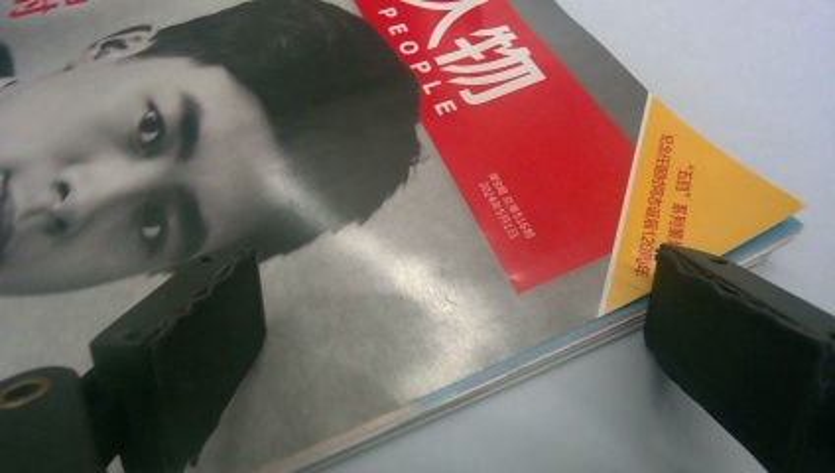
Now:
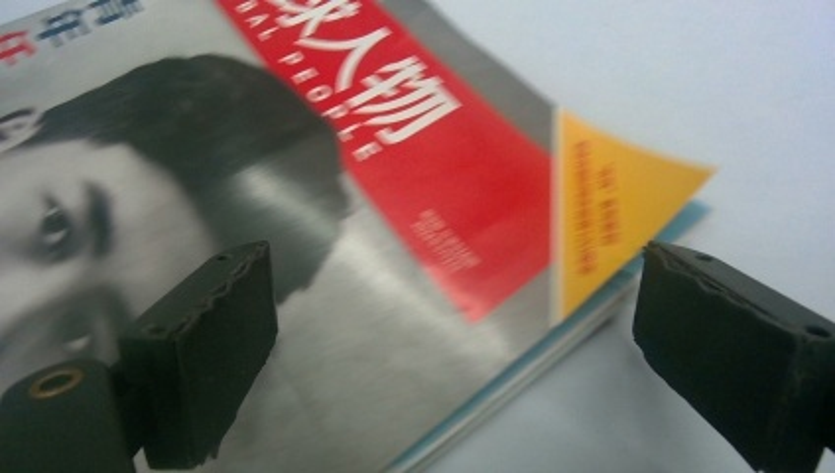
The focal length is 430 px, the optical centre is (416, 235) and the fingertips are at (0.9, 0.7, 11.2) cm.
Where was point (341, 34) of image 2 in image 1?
out of view
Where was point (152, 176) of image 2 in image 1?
[240, 98]
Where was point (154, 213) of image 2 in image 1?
[236, 130]
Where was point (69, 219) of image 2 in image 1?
[164, 123]
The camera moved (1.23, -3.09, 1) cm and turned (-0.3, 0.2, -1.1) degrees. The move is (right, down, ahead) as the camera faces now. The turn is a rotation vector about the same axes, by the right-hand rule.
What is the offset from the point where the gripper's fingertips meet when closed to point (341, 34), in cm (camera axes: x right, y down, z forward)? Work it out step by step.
Same point in image 1: out of view, so can't triangulate
Depth by eye ≈ 15.8 cm
Right of the camera = (x − centre x) × depth ÷ focal length = (341 − 416) × 15.8 ÷ 430 = -2.8 cm
Down from the camera = (y − centre y) × depth ÷ focal length = (34 − 235) × 15.8 ÷ 430 = -7.4 cm
From the fingertips = (right, down, depth) − fingertips = (-2.8, -7.4, 15.8) − (0.9, 0.7, 11.2) = (-3.7, -8.1, 4.6) cm
Between the fingers? no
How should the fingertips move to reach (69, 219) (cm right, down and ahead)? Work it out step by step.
Same point in image 1: (164, 123)
Lens distortion: small
Without the rotation = (164, 123) rotated by (0.3, -0.2, 1.1) degrees = (164, 116)
Parallax in y = 116 − 219 = -103 px
Pixels from centre = 116 − 235 = -119 px
Depth = (focal length × move down − pixels from centre × move ahead) ÷ parallax = (430 × (-3.09) − (-119) × 1) ÷ (-103) = (-1328.7 − (-119)) ÷ (-103) = -1209.7 ÷ (-103) = 11.7 cm
Right of the camera ≈ -9.6 cm
Down from the camera ≈ -0.4 cm
From the fingertips = (right, down, depth) − fingertips = (-9.6, -0.4, 11.7) − (0.9, 0.7, 11.2) = (-10.5, -1.1, 0.5) cm
Between the fingers? no
